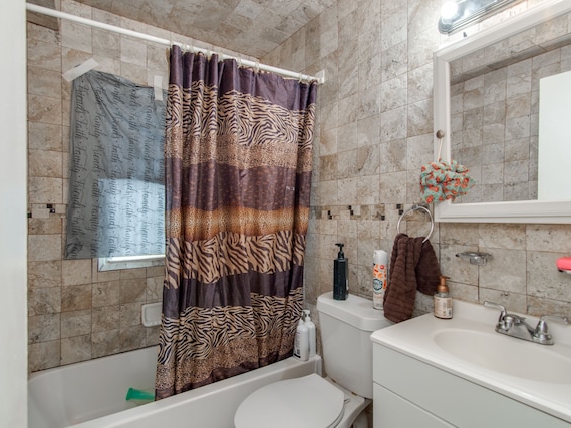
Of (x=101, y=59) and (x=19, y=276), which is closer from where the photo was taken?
(x=19, y=276)

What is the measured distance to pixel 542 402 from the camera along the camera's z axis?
0.62 meters

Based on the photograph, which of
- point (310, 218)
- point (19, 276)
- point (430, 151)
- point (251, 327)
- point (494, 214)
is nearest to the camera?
point (19, 276)

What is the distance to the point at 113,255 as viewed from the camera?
177cm

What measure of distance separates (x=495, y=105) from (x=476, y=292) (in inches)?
27.6

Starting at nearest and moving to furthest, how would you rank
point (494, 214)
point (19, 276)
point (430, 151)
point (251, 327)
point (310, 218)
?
point (19, 276)
point (494, 214)
point (430, 151)
point (251, 327)
point (310, 218)

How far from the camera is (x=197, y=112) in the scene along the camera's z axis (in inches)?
56.3

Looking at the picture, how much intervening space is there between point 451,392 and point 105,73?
2273mm

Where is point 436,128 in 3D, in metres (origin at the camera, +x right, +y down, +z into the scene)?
(0.62, -0.35, 1.17)

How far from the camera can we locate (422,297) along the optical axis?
49.3 inches

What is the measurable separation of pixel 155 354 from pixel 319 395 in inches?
47.2

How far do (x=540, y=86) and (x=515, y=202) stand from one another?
1.29 ft

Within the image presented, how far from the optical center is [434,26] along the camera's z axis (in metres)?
1.22

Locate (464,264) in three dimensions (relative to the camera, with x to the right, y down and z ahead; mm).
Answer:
(707, 198, 1119)

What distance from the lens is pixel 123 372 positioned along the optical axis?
1817 mm

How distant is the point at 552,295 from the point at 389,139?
0.87m

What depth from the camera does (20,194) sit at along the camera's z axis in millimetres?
271

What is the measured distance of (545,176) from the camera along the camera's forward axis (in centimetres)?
91

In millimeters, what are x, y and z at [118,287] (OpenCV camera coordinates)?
(-1047, 462, 1840)

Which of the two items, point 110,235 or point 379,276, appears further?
point 110,235

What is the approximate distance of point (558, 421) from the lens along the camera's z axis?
0.60 metres

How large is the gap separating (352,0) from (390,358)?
179 cm

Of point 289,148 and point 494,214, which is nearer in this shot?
point 494,214
